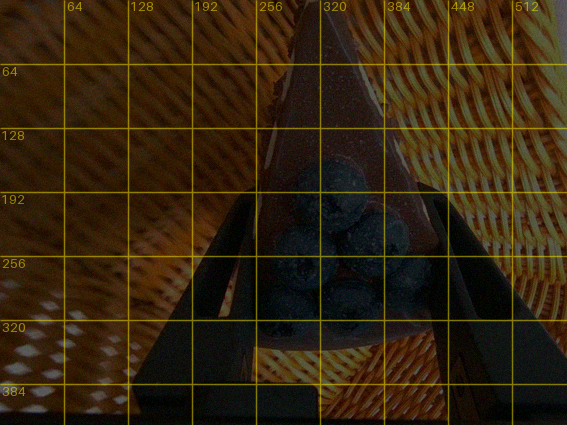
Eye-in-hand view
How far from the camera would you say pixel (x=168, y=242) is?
About 0.148 m from the camera.
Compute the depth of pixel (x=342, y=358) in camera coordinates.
About 0.210 m.
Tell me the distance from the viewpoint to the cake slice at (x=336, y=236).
Roughly 0.091 m from the viewpoint.
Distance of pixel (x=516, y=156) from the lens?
I'd estimate 0.149 m.
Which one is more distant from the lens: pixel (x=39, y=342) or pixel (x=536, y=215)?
Pixel (x=536, y=215), by depth.
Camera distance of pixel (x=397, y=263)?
It's about 0.087 m away.
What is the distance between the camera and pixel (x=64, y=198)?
About 0.127 m.
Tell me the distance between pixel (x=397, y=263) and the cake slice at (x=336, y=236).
It comes to 0.015 m.
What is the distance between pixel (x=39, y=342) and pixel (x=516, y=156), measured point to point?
Estimated: 0.175 m.
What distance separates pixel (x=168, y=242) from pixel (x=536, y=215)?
Best guess: 0.163 m.
